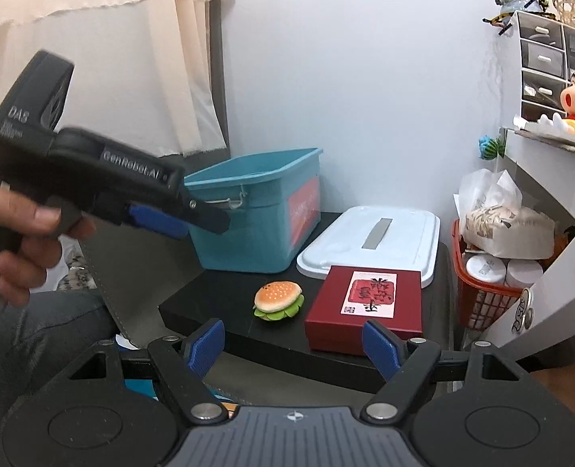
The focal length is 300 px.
The z-distance from the camera to the spot at (45,255) is 13.7 centimeters.
The spot at (48,164) has a depth from the camera of 12.0 centimeters.
The range offset of the spot at (264,201) beyond the spot at (478,360) is 31.9 centimeters.
In this image, the depth of the spot at (392,317) is roughly 25.1 centimeters.
Of the spot at (495,180) and the spot at (350,100), the camera is farther from the spot at (350,100).
